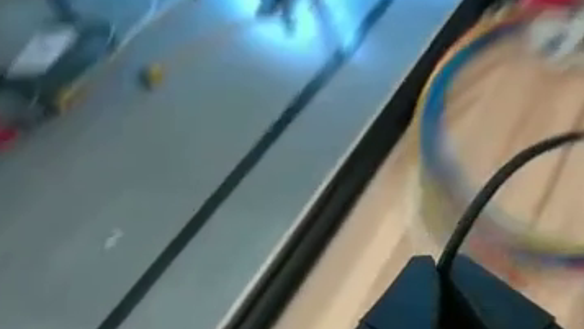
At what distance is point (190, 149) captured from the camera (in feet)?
7.24

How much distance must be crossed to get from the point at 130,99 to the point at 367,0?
1239 millimetres

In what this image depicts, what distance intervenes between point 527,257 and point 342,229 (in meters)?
0.15

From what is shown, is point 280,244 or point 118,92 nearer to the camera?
point 280,244

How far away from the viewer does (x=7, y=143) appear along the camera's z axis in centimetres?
288.5

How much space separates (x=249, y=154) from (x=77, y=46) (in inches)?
63.76

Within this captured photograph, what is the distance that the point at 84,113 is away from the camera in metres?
2.82

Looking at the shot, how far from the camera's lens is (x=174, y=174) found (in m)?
2.13

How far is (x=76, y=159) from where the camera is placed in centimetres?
250.0

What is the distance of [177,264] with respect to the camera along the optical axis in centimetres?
175.0

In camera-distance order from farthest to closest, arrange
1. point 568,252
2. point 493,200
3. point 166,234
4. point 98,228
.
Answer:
1. point 98,228
2. point 166,234
3. point 493,200
4. point 568,252

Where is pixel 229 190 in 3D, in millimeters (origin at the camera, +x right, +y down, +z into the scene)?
(-210, 95, 1924)

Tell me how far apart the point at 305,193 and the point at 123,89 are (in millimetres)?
1467

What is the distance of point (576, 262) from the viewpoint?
30.9cm

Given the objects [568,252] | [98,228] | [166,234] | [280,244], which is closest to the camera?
[568,252]

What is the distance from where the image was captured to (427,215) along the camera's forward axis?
0.39 meters

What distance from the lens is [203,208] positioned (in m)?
1.90

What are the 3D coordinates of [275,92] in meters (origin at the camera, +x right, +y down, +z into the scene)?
(-0.059, -0.298, 2.282)

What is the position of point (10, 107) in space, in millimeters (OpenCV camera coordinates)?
(-1505, -303, 3186)

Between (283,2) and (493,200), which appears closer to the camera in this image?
(493,200)

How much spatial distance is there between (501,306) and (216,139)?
7.017 ft

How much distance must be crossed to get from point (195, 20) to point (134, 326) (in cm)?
199.5

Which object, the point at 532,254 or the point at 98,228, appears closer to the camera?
the point at 532,254
